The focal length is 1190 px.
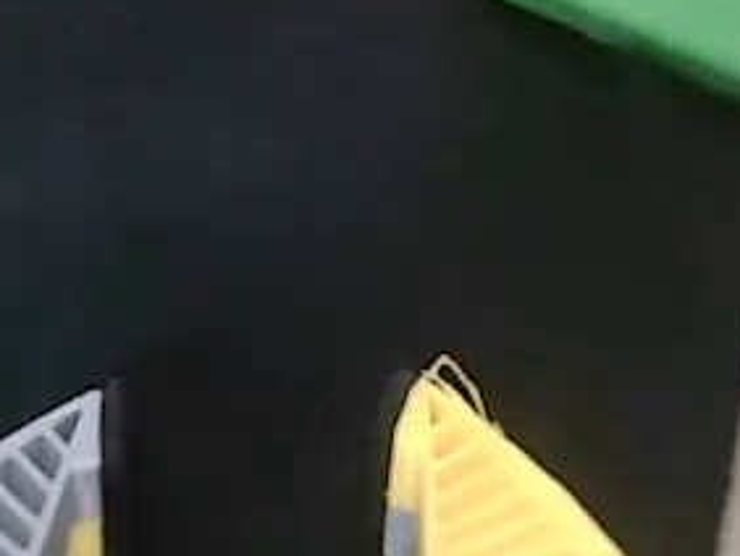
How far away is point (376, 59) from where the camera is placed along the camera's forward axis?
0.127 metres

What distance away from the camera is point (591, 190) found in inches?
5.33

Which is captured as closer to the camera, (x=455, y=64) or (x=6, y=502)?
(x=6, y=502)

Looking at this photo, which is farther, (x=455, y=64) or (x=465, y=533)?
(x=455, y=64)

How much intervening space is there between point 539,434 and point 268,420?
30 millimetres

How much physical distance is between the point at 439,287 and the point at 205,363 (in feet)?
0.088

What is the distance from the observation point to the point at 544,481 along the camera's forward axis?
11.3cm

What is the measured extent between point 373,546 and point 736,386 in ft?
0.147

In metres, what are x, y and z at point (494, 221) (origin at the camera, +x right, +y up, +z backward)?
(0.013, 0.006, -0.133)

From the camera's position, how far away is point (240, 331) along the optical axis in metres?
0.126

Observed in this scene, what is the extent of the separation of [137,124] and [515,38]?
1.64 inches

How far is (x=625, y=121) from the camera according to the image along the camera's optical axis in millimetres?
136

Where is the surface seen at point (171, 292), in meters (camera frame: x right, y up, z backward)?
(-0.021, -0.002, -0.124)

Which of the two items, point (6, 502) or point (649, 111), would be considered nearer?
point (6, 502)

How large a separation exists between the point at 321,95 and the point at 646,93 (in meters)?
0.036

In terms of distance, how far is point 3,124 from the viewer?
117mm

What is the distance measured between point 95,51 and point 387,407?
49 mm

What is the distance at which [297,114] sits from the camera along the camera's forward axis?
0.126m

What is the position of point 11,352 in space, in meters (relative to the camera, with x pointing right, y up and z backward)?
(-0.037, -0.008, -0.120)

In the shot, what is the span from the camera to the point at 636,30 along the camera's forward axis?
0.127m

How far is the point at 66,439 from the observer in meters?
0.117
